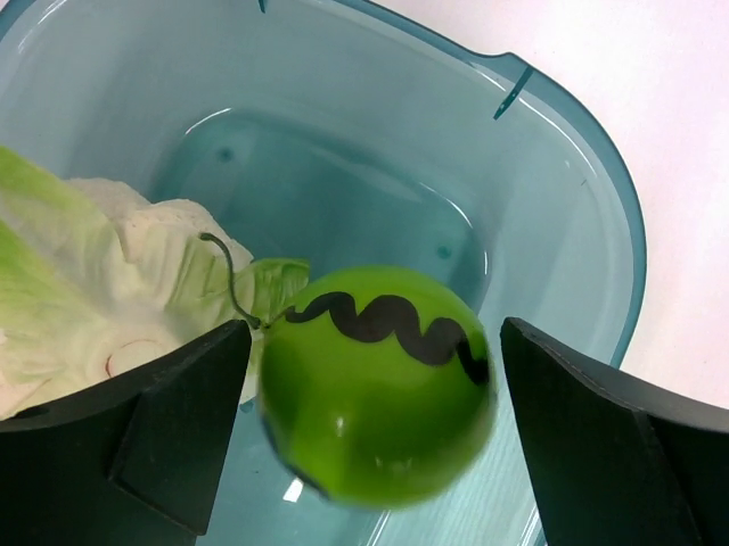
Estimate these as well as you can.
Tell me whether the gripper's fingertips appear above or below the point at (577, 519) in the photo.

above

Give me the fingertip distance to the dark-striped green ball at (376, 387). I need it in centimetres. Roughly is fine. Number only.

3

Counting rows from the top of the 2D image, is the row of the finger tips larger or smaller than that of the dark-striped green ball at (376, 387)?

smaller

